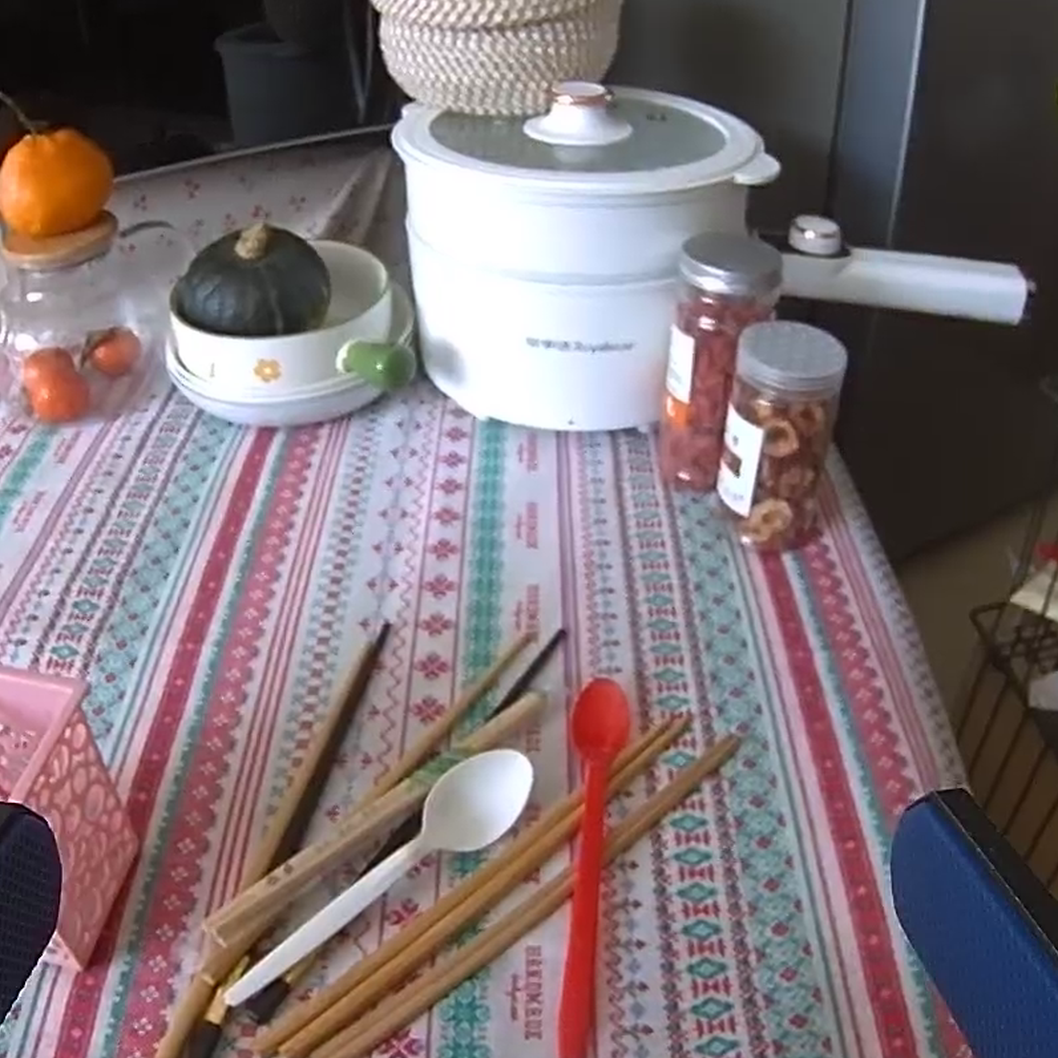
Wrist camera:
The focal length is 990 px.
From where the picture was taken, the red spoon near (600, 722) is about 44.4 centimetres away.
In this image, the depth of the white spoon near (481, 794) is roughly 40.7 centimetres.
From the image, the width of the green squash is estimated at 10.1 centimetres.
